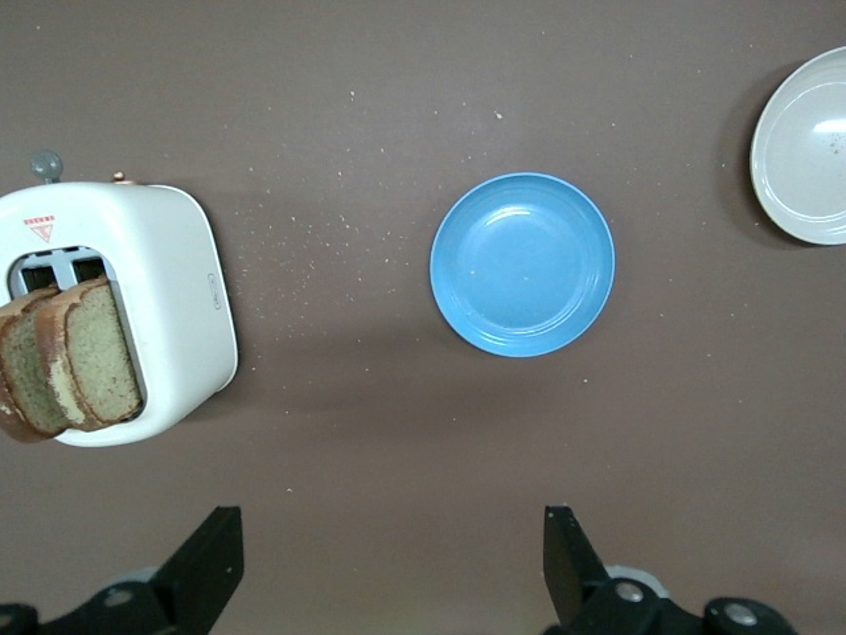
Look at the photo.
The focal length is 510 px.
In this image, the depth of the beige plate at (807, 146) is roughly 53.7 cm.
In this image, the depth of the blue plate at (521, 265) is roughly 56.5 cm.
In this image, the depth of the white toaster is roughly 44.7 cm.
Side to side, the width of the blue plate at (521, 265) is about 19.9 cm.
